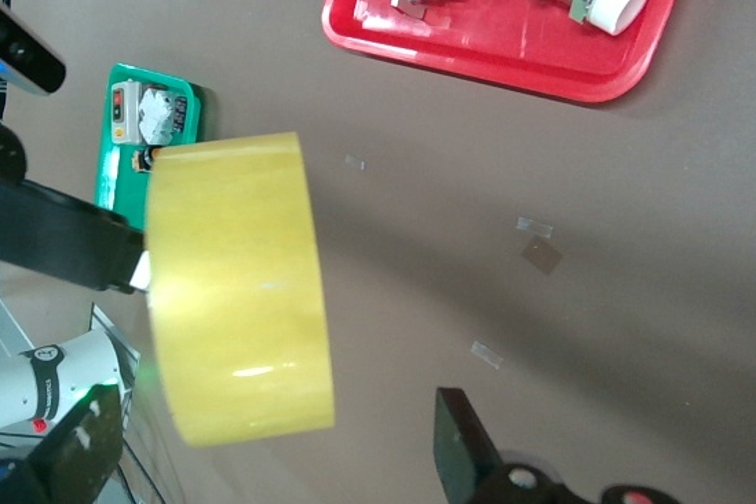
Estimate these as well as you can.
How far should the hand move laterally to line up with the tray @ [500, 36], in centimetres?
right by 17.7 centimetres
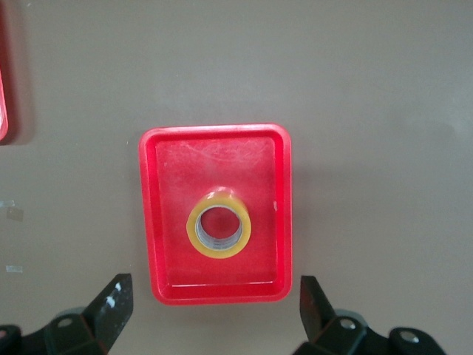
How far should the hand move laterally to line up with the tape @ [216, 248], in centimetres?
left by 2.6 centimetres
